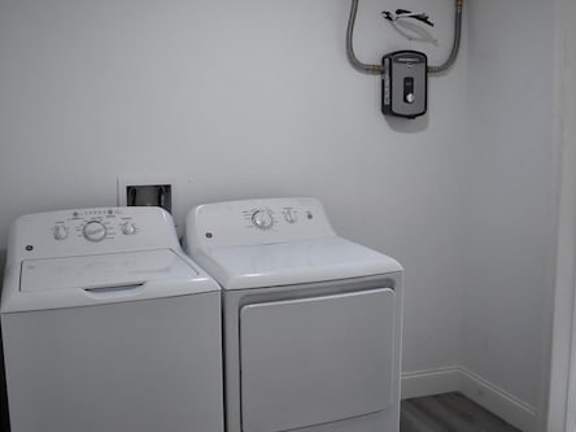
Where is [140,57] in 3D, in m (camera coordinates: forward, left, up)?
(2.22, 0.59, 0.64)

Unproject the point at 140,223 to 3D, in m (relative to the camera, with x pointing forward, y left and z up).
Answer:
(2.12, 0.56, -0.03)

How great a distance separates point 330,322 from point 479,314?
1.26 m

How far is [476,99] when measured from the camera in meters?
2.74

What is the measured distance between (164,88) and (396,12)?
1.13 meters

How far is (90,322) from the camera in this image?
160cm

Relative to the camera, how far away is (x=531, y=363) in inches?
100

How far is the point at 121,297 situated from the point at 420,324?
1731 millimetres

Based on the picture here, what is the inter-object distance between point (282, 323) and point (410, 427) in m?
1.15

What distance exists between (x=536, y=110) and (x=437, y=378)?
140 cm

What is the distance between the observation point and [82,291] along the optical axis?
5.26ft

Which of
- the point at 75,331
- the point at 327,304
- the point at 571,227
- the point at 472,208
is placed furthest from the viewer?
the point at 472,208

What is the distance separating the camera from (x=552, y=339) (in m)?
2.44

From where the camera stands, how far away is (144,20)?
2.20 meters

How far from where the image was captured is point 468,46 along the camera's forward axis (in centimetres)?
275

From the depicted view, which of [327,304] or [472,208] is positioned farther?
[472,208]

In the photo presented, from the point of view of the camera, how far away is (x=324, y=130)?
101 inches

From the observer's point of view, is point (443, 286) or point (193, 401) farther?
point (443, 286)

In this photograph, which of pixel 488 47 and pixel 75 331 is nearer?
pixel 75 331

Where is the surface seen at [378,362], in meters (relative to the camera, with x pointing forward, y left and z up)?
(1.99, -0.31, -0.51)

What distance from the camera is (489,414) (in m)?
2.75

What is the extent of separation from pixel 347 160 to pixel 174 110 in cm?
83

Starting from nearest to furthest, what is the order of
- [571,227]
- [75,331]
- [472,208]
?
[75,331], [571,227], [472,208]
